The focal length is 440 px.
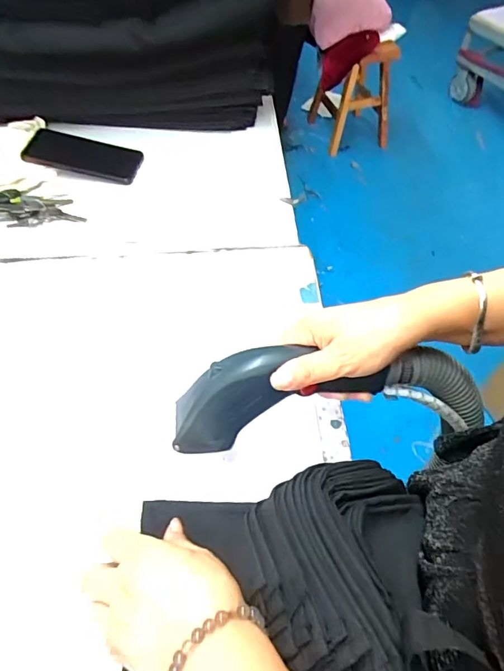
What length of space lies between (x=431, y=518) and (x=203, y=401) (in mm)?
186

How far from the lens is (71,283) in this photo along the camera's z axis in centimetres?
57.6

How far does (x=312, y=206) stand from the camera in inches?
77.55

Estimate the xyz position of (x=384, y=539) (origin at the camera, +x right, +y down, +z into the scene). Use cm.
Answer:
(10.1, 15.6, 34.0)

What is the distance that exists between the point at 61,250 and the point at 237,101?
365 millimetres

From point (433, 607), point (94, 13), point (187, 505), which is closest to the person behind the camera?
point (433, 607)

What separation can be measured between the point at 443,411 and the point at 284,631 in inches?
8.79

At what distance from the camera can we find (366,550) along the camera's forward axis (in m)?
0.32

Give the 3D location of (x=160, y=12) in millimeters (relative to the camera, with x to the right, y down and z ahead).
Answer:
(-123, -433, 594)

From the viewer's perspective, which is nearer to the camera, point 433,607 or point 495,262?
point 433,607

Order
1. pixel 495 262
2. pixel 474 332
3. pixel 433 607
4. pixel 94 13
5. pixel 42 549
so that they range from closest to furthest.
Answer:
1. pixel 433 607
2. pixel 474 332
3. pixel 42 549
4. pixel 94 13
5. pixel 495 262

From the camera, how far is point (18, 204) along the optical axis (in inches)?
23.85

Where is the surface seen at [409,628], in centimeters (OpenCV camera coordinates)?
(8.8, 16.4, 24.9)

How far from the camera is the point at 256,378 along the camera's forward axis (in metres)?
0.35

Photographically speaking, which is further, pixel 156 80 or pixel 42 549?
pixel 156 80

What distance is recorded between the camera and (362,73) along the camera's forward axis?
209.4cm

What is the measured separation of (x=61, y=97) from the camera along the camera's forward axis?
2.256 ft

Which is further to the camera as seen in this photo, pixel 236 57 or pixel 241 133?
pixel 241 133

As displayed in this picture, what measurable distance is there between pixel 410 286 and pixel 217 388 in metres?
1.88

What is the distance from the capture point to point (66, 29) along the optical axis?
0.58 meters

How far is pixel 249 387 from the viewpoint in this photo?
1.172 feet

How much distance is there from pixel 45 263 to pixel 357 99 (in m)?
2.03

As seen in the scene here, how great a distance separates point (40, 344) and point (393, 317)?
18.55 inches
